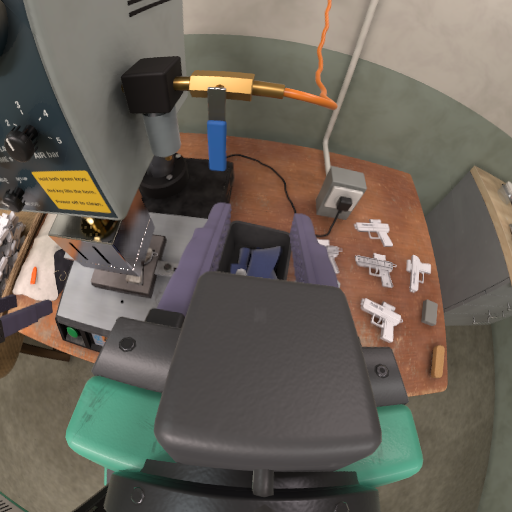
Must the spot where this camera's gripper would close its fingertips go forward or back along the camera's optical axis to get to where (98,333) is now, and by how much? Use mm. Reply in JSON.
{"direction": "forward", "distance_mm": 303}

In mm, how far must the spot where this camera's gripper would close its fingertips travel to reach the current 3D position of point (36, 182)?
225

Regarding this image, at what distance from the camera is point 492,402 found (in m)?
1.110

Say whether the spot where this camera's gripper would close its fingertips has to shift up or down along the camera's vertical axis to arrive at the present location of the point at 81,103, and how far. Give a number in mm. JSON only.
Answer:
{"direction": "up", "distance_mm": 81}

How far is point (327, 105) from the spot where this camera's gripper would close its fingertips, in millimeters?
120

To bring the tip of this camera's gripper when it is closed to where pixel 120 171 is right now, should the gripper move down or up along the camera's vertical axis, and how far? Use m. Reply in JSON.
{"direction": "up", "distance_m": 0.055}

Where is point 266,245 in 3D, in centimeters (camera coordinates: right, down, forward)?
(2.7, -2.7, 65.6)

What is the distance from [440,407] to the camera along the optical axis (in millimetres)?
1121

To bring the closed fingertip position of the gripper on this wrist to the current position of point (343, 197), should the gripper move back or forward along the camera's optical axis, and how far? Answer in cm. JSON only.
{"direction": "forward", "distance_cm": 46.3}

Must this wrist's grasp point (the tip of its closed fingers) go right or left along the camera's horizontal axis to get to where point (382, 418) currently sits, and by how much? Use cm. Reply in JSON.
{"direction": "right", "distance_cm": 2.6}

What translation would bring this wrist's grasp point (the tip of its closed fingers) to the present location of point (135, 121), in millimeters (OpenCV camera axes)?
(-123, -110, 42)

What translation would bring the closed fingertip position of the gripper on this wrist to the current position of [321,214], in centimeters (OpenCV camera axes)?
(19.2, -10.0, 56.9)

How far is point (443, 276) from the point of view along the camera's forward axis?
1006mm

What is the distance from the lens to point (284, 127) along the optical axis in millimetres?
868

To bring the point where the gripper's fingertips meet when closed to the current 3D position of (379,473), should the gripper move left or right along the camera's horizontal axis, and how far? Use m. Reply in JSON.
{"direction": "right", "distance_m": 0.022}

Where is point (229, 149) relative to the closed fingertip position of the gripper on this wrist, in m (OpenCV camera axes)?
(-0.097, -0.350, 0.670)

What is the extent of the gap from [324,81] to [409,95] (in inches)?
12.04

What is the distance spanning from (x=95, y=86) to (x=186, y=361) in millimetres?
202

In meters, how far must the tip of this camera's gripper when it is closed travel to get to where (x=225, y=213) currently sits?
0.029

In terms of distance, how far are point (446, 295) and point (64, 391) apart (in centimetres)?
205.9
